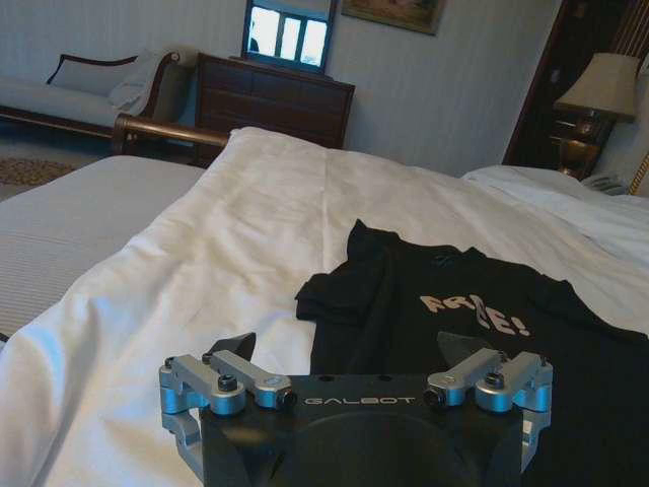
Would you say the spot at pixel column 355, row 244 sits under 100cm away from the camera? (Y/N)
Y

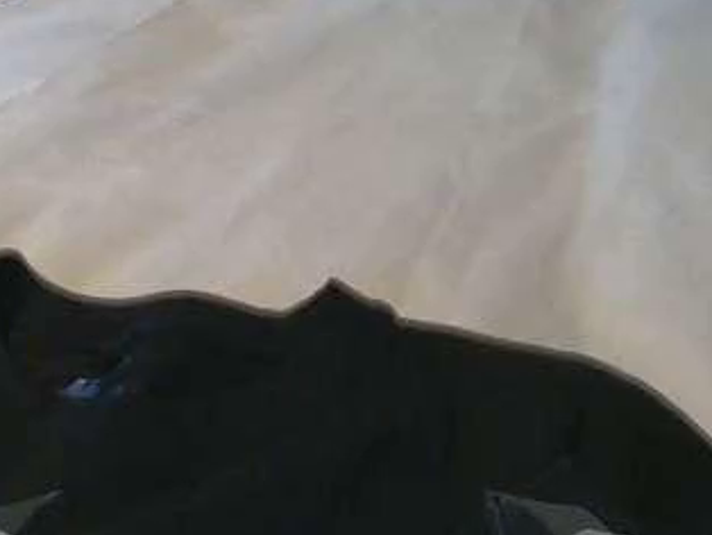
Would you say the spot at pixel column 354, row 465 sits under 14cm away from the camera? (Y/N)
N

